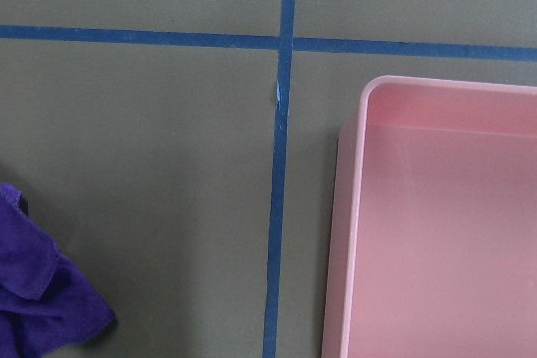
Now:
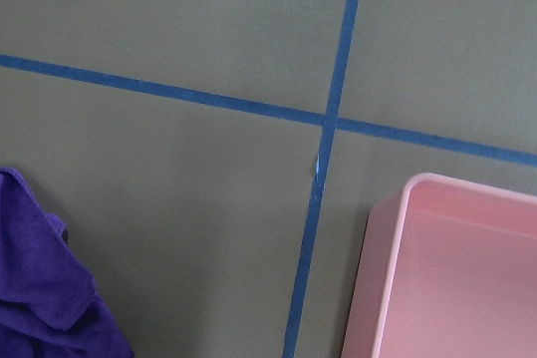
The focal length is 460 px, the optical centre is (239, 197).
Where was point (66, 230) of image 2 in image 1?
[23, 198]
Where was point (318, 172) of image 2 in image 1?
[280, 99]
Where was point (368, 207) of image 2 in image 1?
[336, 130]
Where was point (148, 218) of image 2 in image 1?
[108, 174]
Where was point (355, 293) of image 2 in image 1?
[332, 221]
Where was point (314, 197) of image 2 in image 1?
[278, 127]
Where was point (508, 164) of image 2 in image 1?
[481, 61]
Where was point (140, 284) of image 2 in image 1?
[111, 243]
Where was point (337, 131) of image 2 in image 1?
[294, 52]
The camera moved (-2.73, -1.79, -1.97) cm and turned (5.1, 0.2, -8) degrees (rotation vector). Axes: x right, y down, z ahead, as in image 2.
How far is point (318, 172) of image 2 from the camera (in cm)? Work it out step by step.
Same point in image 1: (280, 99)
Lens distortion: small
Without the rotation = (280, 99) rotated by (-5.1, -0.2, 8) degrees = (288, 147)
Shift in x = 288 - 318 = -30 px
Pixels from centre = 288 - 239 = 49 px
Depth = (focal length · move right - pixels from centre · move ahead) / shift = (460 · (-2.73) - 49 · (-1.97)) / (-30) = (-1255.8 - (-96.53)) / (-30) = -1159.27 / (-30) = 38.6 cm
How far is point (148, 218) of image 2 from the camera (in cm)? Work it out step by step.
Same point in image 1: (108, 174)
Lens distortion: small
Without the rotation = (108, 174) rotated by (-5.1, -0.2, 8) degrees = (108, 197)
Shift in x = 108 - 148 = -40 px
Pixels from centre = 108 - 239 = -131 px
Depth = (focal length · move right - pixels from centre · move ahead) / shift = (460 · (-2.73) - (-131) · (-1.97)) / (-40) = (-1255.8 - 258.07) / (-40) = -1513.87 / (-40) = 37.8 cm
